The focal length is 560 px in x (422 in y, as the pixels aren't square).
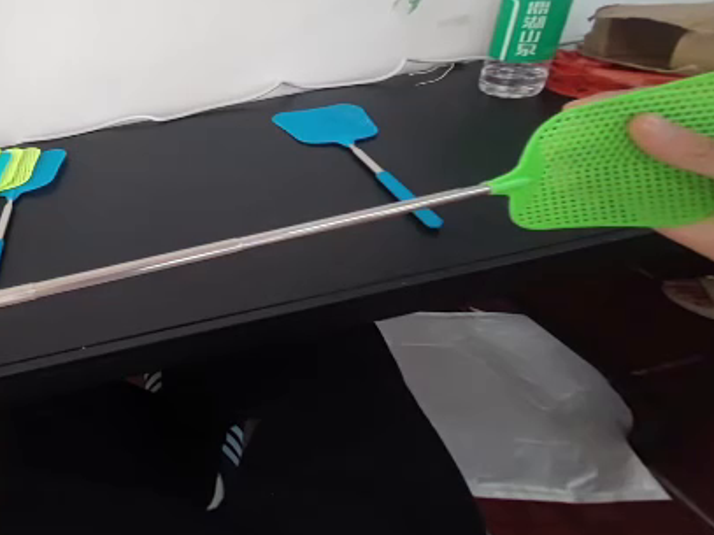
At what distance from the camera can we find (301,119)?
2.211ft

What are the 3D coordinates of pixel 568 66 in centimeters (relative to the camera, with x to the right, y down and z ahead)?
(23.8, -30.5, 73.4)

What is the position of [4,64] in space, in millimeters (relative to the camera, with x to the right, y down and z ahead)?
(-378, -290, 520)

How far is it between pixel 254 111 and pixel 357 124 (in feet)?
0.483

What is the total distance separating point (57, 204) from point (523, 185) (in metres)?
0.415

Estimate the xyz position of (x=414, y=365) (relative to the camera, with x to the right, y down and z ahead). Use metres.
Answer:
(0.085, 0.233, 1.363)

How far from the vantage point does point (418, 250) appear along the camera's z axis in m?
0.539

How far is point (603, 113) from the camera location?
293mm

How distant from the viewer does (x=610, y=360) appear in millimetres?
1268

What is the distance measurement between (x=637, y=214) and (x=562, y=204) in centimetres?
4.4

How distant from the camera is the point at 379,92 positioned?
79.5 centimetres

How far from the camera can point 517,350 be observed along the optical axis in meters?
1.389

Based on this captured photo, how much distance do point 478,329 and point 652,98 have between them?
1.161 m

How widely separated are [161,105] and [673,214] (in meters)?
0.527

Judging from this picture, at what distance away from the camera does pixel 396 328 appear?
144.0 cm

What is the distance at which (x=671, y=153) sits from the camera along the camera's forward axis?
306 mm

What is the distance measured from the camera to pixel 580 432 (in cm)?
126.8
